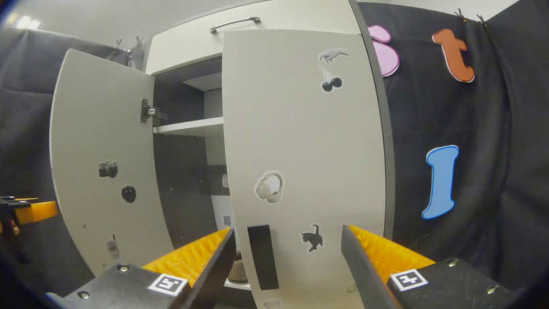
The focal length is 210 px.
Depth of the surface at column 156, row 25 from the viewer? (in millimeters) 1128 millimeters.
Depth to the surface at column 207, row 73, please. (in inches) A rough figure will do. 19 inches.
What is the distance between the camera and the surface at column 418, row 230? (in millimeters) 644 millimeters.
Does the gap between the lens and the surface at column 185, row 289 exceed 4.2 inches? No.
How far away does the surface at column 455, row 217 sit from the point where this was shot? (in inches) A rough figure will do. 23 inches.
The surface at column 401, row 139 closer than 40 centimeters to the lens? No.
